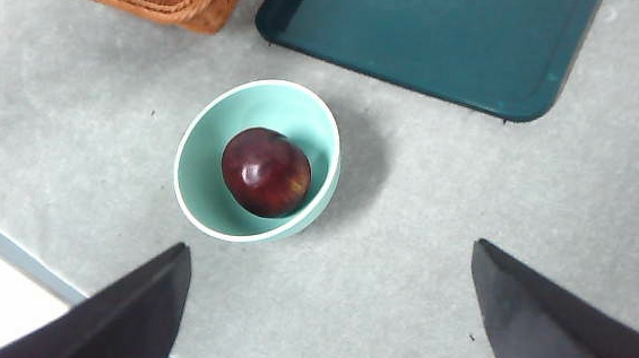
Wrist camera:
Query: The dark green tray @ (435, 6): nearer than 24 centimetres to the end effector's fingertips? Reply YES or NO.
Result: NO.
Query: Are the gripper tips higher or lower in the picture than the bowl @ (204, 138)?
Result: In the picture, the gripper tips appear lower than the bowl @ (204, 138).
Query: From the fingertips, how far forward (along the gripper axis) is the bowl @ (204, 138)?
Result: Close to 25.7 centimetres.
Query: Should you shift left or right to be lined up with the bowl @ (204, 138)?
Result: Left, judging by the image.
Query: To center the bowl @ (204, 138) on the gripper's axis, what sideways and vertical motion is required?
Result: It's 9.7 centimetres to the left and 7.1 centimetres down.
